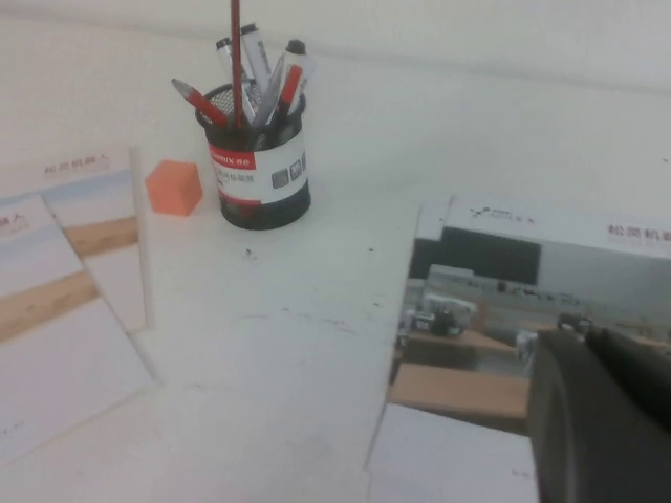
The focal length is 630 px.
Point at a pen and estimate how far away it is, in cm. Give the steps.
Location: (203, 105)
Edge pixels: (172, 80), (227, 124)
Span in the image = √((227 − 172)² + (124 − 80)²) = 70 px
True span ≈ 5.8 cm
Distance from the camera = focal length × true span / span in the image = 630 × 5.8 / 70 = 52.2 cm
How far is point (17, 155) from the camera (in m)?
0.693
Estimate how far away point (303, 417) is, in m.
0.405
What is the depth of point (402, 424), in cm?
39.4
